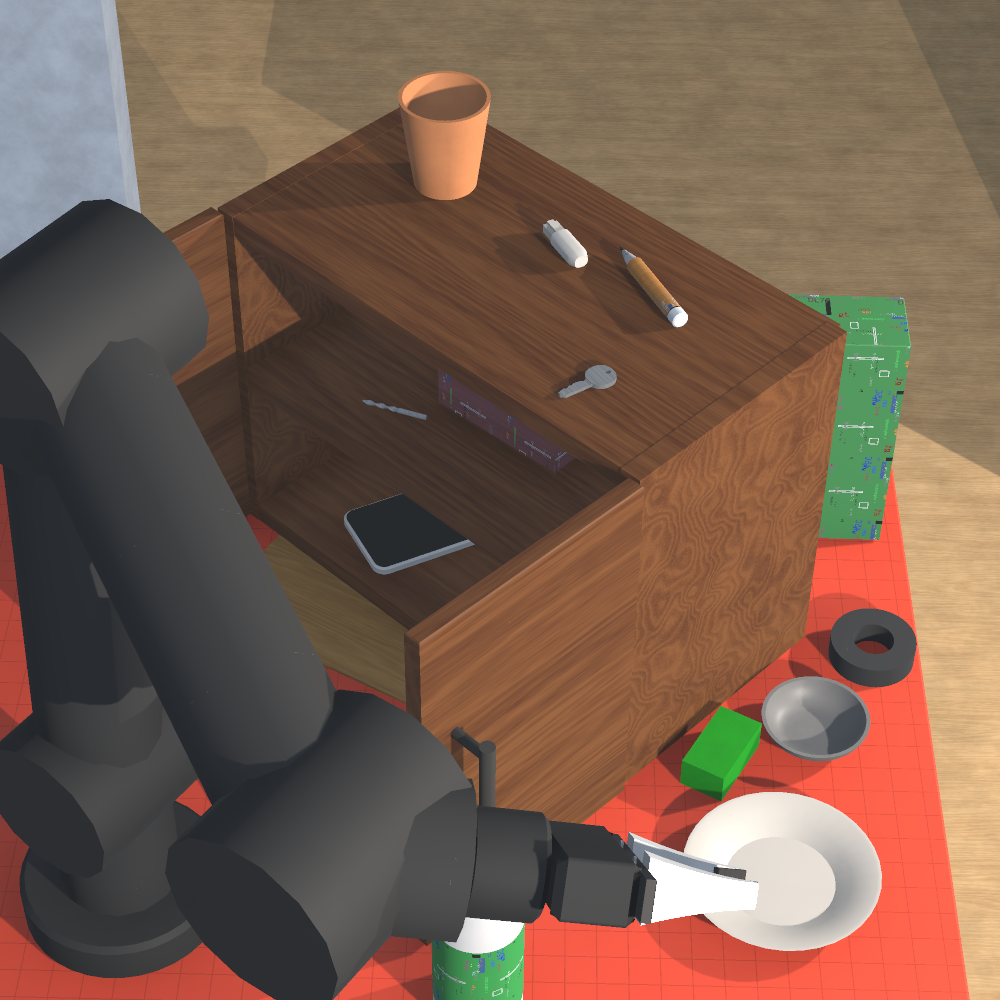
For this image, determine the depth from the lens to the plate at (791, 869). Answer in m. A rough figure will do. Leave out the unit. 1.7
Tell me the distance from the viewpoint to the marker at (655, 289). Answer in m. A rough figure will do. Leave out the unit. 1.7
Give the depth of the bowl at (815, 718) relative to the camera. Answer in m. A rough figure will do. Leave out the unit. 1.8
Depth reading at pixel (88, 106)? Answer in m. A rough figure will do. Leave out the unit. 2.9
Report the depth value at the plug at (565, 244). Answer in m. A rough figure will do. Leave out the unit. 1.7
